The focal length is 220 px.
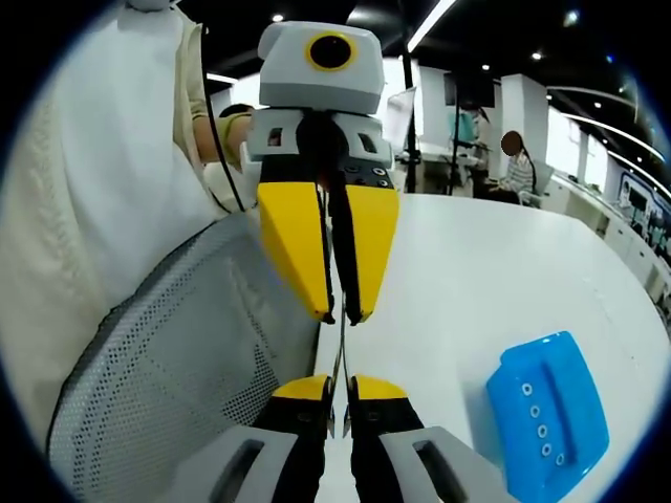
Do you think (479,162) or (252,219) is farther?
(479,162)

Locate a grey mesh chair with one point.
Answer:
(179, 367)

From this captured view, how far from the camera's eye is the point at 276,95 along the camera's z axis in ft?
0.323

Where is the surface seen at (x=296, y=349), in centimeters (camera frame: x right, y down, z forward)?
(-4.7, 8.9, 23.0)

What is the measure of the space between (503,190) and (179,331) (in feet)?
7.560

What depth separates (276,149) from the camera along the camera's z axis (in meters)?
0.083

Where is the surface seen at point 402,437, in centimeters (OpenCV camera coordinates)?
(1.9, 5.1, 5.0)

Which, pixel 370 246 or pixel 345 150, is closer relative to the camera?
pixel 370 246

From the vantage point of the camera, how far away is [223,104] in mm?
3008

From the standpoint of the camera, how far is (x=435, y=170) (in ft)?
7.155

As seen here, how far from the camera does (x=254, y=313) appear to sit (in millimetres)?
203

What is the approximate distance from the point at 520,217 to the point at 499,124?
422.1 cm

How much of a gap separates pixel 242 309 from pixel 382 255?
171mm

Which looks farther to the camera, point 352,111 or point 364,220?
point 352,111

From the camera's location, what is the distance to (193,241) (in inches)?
6.28

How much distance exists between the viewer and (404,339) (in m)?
0.234

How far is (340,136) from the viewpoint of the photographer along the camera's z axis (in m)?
0.103

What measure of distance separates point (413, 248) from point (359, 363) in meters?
0.245
